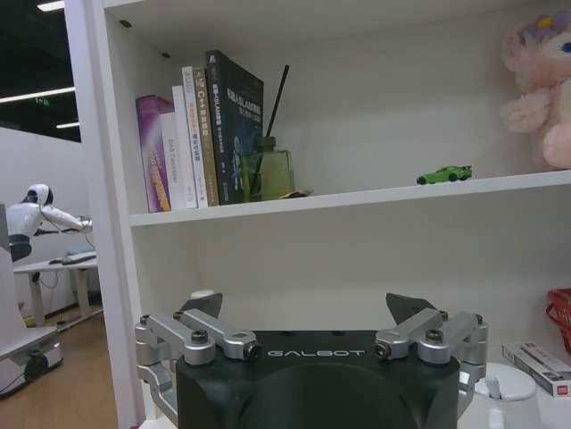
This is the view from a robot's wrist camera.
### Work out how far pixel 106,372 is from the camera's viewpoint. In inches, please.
Around 96.0 inches

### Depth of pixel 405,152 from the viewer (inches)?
Around 28.3 inches

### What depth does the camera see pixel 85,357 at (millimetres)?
Around 2743 millimetres

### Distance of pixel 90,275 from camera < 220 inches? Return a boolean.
True

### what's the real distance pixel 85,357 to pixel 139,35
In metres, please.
Around 2.862 metres

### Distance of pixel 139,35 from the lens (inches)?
Around 25.1 inches

